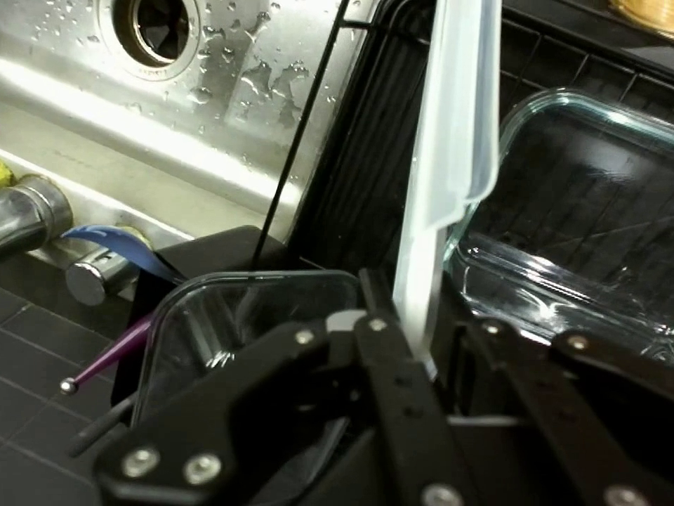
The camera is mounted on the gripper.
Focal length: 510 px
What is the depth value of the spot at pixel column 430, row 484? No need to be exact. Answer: 7cm
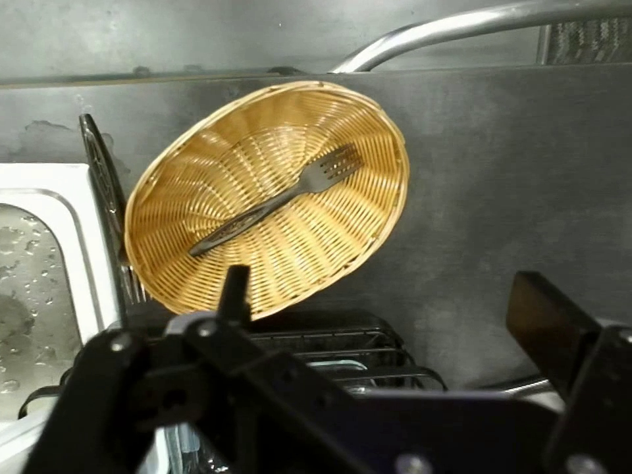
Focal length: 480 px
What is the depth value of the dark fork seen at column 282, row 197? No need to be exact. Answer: 40cm
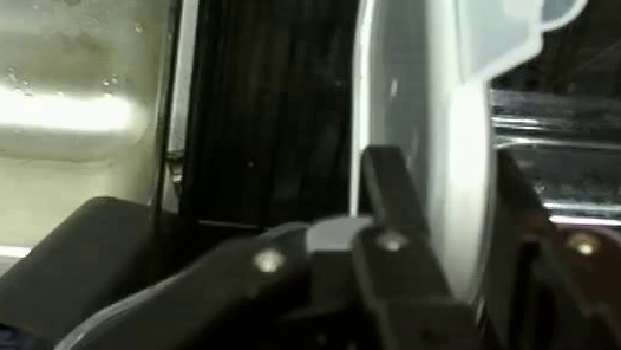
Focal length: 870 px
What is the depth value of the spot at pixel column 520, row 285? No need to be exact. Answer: 14cm
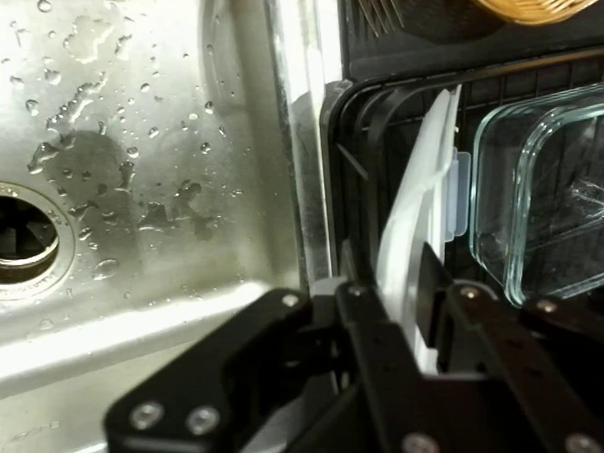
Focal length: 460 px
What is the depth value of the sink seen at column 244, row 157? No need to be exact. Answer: 43cm
